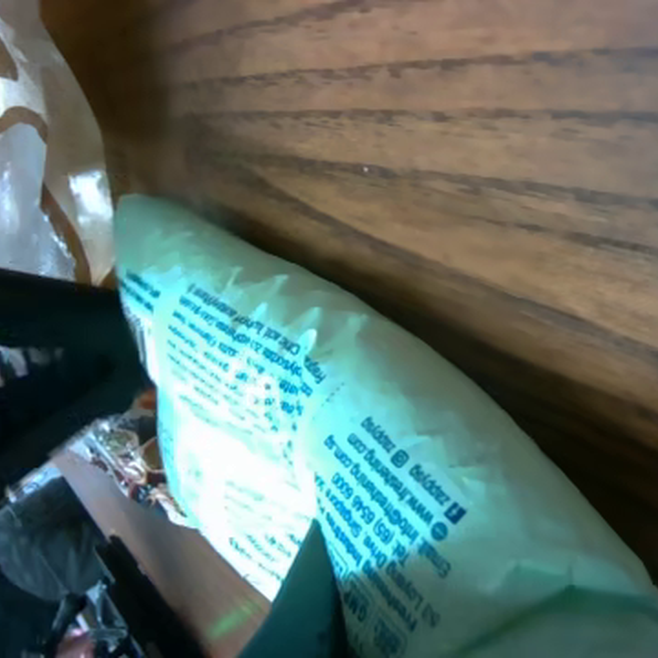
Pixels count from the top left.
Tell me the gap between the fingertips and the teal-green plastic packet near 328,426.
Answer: around 0.029 meters
